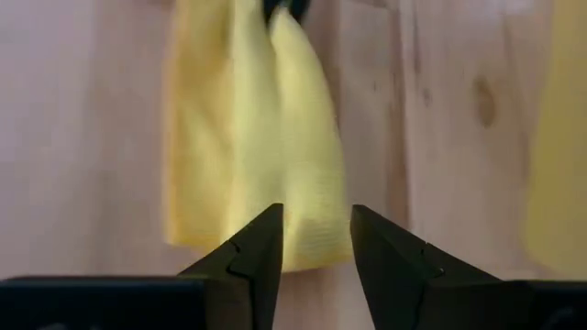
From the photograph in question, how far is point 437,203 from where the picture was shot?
0.557ft

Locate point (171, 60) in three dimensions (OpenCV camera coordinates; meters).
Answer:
(-0.060, -0.052, 0.142)

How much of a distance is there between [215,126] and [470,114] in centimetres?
16.0

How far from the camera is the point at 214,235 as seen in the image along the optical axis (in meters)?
0.127

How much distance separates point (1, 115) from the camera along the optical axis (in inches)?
4.67

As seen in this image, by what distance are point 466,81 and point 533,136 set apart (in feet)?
0.209

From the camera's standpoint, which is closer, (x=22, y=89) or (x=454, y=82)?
(x=22, y=89)

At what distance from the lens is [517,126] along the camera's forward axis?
0.664 feet

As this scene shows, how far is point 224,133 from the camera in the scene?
138 millimetres

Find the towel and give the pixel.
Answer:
(238, 137)

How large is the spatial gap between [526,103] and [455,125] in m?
0.071

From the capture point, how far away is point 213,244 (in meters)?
0.126

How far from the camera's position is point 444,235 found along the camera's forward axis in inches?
6.57

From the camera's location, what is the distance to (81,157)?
12.4 cm

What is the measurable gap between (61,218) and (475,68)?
0.249 meters

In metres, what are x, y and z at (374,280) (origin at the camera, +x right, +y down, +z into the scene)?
(0.022, 0.032, 0.084)

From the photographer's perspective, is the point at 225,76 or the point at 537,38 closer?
the point at 225,76

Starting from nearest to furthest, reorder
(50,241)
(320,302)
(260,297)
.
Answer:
(260,297) → (50,241) → (320,302)
